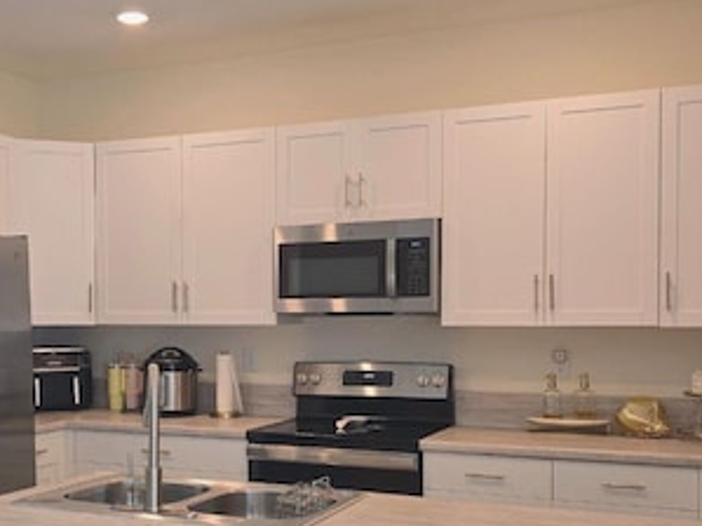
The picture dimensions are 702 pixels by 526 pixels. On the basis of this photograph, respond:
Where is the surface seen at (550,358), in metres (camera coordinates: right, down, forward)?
(0.84, 0.42, 4.39)

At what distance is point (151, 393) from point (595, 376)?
2.39 meters

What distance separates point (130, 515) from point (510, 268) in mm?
2202

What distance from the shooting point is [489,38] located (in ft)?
14.7

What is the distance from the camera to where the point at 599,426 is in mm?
4129

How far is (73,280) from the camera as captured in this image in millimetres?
4663

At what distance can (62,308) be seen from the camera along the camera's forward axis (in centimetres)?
462

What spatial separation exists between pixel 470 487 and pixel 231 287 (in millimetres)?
1422

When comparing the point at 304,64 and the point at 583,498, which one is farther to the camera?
the point at 304,64

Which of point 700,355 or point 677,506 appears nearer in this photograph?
point 677,506

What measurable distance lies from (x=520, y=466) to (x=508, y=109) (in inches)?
55.6

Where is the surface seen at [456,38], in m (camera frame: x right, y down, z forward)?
(0.45, -0.98, 4.54)

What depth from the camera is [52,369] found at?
4.71 metres

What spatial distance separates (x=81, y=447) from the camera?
174 inches

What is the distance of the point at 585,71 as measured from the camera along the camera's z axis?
14.3 feet

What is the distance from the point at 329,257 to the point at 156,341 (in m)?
1.25

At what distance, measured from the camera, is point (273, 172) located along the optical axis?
445 centimetres

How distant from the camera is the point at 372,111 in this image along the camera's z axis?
4.66 m

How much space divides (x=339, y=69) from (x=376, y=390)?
1510 mm

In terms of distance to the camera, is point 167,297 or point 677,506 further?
point 167,297

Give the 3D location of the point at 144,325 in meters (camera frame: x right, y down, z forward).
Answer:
(-1.02, 0.31, 4.78)
